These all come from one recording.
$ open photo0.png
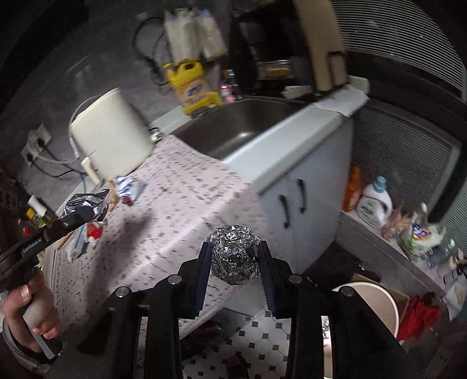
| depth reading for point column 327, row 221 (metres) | 0.681 |
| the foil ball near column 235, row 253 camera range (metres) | 0.124 |
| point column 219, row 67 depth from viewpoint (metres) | 0.623 |
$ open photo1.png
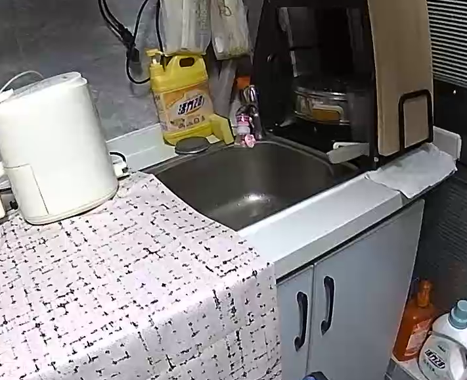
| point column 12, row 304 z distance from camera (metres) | 0.517 |
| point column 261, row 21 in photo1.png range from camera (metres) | 0.967 |
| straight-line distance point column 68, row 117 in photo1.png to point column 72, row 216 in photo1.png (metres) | 0.196 |
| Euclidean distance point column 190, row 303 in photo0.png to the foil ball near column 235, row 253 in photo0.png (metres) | 0.061 |
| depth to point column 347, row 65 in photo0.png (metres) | 0.382 |
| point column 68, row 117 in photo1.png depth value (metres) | 0.666 |
